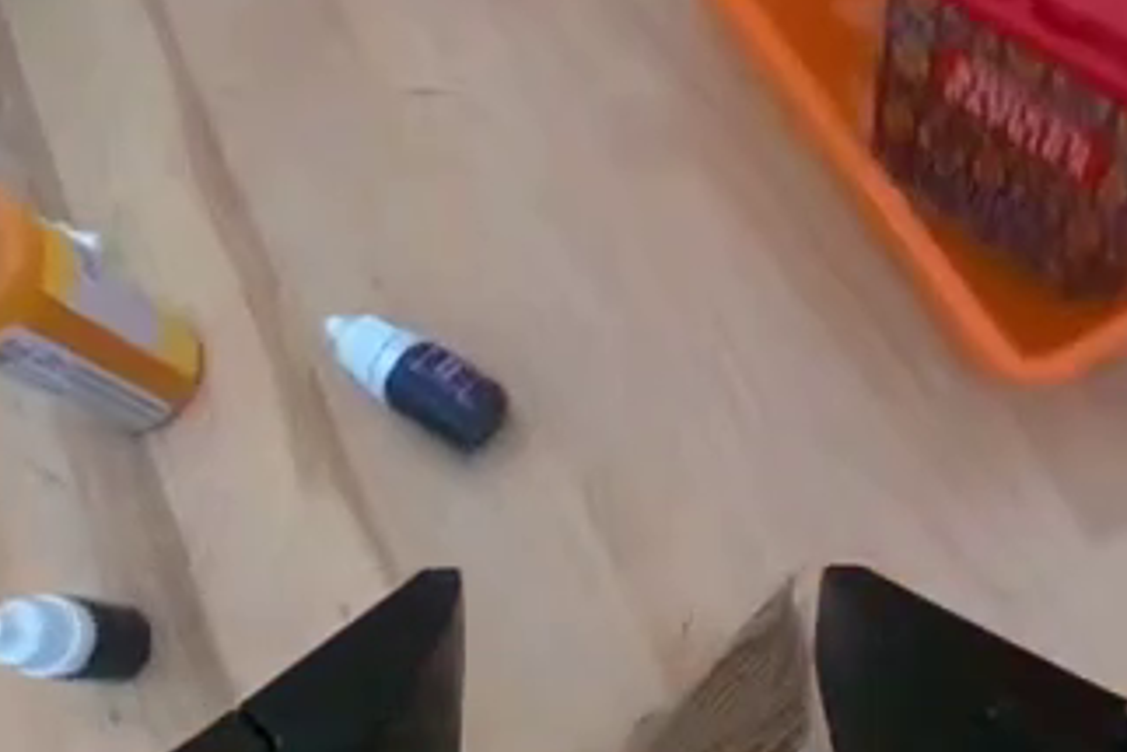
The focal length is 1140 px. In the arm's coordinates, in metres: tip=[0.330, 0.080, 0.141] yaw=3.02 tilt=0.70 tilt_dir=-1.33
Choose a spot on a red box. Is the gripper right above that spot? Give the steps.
Red box: pixel (1083, 8)
Where the gripper would land: (770, 687)
Gap right in the picture ~ 0.061 m
Gap up in the picture ~ 0.099 m
Picture right, in the arm's axes = (cos(yaw), sin(yaw)) = (cos(3.02), sin(3.02)) = (-0.993, 0.121)
Picture up, in the arm's axes = (-sin(yaw), cos(yaw)) = (-0.121, -0.993)
Move = gap right * picture right + gap up * picture up = 0.061 * (-0.993, 0.121) + 0.099 * (-0.121, -0.993) = (-0.073, -0.091) m
Target = tip + move = (0.330, 0.080) + (-0.073, -0.091) = (0.257, -0.011) m
Length of the move = sqrt((-0.073)**2 + (-0.091)**2) = 0.117 m
Lined up (within 0.02 m)? 0.117 >= 0.02, so no
